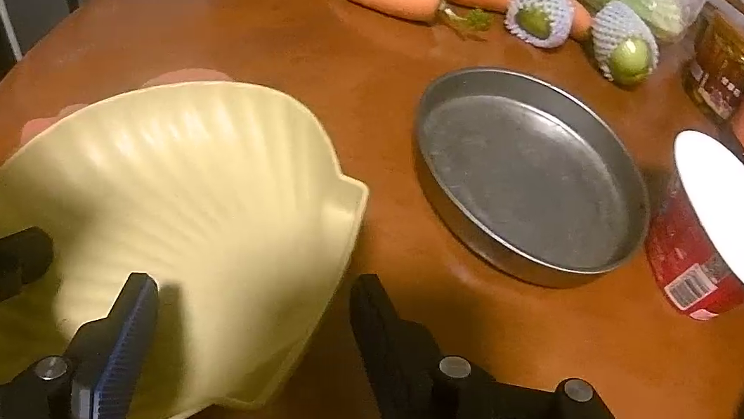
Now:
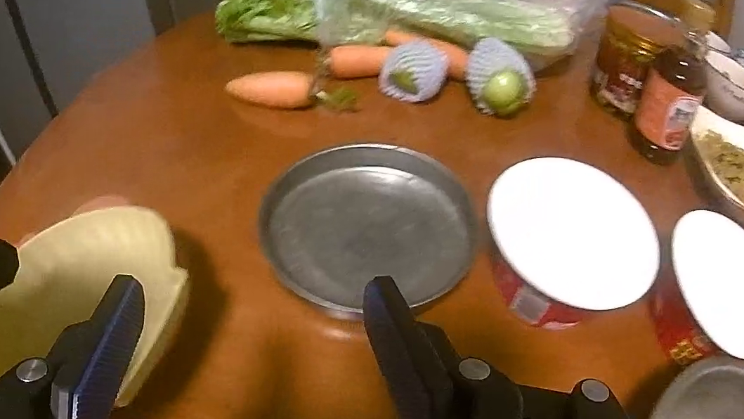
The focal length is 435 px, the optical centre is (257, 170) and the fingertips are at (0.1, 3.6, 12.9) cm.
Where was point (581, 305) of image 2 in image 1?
out of view
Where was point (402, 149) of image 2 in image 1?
[557, 89]
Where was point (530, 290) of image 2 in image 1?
[708, 270]
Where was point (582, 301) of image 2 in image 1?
out of view
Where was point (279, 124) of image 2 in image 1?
[395, 35]
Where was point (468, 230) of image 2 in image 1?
[620, 193]
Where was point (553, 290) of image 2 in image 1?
[738, 270]
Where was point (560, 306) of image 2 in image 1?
[729, 292]
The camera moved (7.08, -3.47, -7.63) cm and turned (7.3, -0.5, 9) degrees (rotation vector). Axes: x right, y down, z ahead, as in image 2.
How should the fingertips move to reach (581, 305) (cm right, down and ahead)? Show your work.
In image 1: out of view, so can't triangulate
Depth ≈ 15.1 cm
Right of the camera ≈ 14.8 cm
Down from the camera ≈ 6.2 cm
Offset = (right, down, depth) − fingertips = (14.8, 6.2, 15.1) − (0.1, 3.6, 12.9) = (14.7, 2.6, 2.2) cm
Between the fingers? no
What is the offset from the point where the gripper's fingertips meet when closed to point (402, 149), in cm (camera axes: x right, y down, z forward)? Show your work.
In image 1: (557, 89)
Lens distortion: too large to triangulate
Depth ≈ 29.5 cm
Right of the camera ≈ 10.2 cm
Down from the camera ≈ -1.5 cm
Offset = (right, down, depth) − fingertips = (10.2, -1.5, 29.5) − (0.1, 3.6, 12.9) = (10.1, -5.1, 16.6) cm
Between the fingers? no
